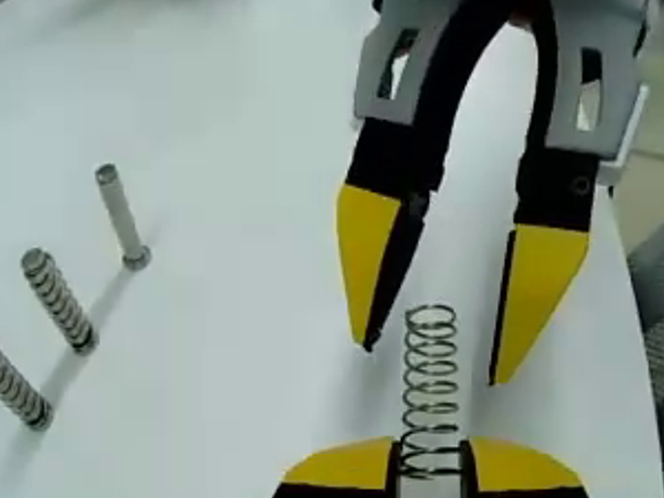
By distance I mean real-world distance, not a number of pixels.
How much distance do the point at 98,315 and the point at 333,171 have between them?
0.166 metres

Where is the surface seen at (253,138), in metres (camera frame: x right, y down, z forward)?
(-0.058, -0.077, 0.324)

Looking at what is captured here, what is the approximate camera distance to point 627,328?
201mm

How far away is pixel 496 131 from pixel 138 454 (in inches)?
12.36

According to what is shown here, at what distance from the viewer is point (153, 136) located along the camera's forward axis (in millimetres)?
332

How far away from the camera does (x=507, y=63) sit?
432 millimetres

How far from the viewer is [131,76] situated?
416mm

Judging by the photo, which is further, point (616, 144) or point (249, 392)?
point (249, 392)

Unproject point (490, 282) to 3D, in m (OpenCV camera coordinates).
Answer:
(0.080, 0.017, 0.228)

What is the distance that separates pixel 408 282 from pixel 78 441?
17.6cm

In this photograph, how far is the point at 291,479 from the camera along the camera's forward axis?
0.087 m

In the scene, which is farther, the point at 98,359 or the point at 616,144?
the point at 98,359

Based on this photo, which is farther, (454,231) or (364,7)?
(364,7)

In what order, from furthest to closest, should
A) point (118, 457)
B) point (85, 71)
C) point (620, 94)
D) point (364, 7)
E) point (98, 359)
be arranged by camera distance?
point (364, 7) > point (85, 71) > point (98, 359) > point (118, 457) > point (620, 94)

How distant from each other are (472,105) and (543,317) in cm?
28.5

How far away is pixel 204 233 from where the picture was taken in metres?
0.257

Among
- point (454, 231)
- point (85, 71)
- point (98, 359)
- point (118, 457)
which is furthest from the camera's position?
point (85, 71)

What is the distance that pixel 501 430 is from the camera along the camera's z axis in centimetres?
17.2

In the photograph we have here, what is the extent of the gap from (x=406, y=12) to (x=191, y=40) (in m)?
0.415

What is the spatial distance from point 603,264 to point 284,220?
0.183 m

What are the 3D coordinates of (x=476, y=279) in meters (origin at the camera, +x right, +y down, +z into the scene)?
(0.073, 0.016, 0.229)

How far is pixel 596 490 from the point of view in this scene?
0.147 metres

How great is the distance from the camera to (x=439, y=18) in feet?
0.438
